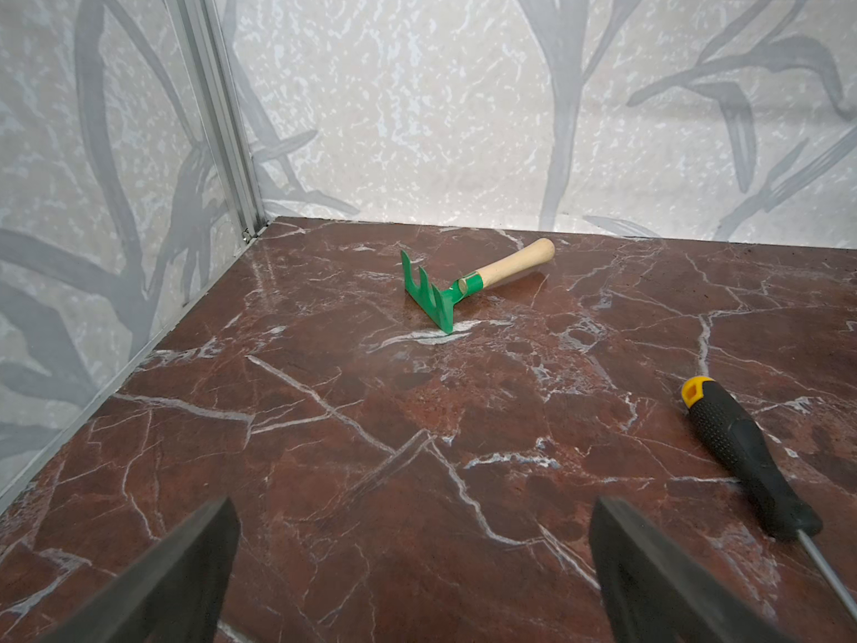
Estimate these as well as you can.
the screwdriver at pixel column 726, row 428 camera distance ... 21.0 cm
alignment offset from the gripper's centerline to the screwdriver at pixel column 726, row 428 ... right 17.7 cm, then down 6.3 cm
